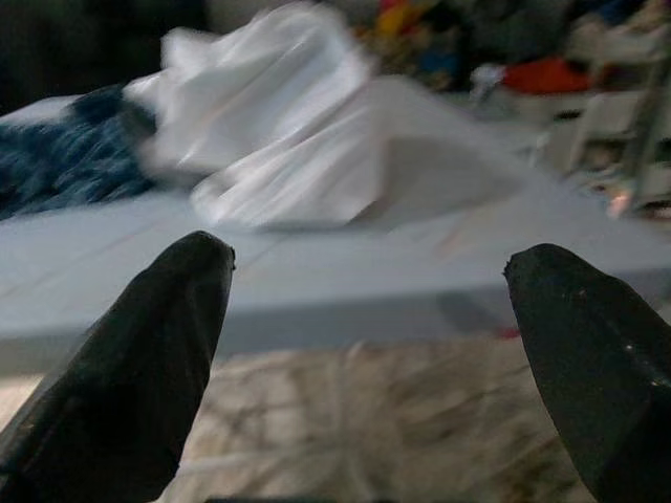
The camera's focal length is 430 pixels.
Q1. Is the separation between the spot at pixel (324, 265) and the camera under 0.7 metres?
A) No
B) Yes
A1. B) Yes

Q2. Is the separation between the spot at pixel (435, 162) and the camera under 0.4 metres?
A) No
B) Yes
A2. A) No

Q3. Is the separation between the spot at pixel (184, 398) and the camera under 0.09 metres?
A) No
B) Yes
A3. B) Yes

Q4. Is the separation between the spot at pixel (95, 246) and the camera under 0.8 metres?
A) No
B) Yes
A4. B) Yes

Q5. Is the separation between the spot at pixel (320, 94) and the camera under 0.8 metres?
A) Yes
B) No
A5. A) Yes

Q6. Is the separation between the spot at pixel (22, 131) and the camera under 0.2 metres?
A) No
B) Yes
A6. A) No

